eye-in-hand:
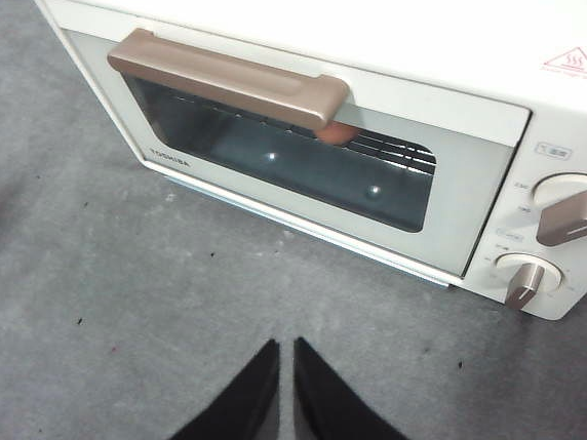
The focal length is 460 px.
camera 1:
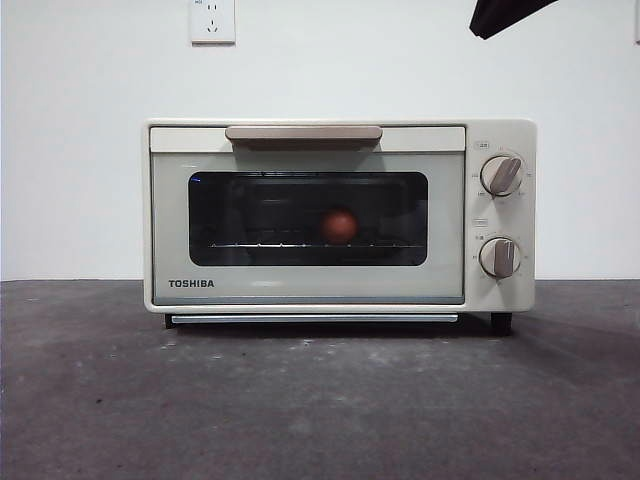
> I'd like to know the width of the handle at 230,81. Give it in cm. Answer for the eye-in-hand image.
2.6
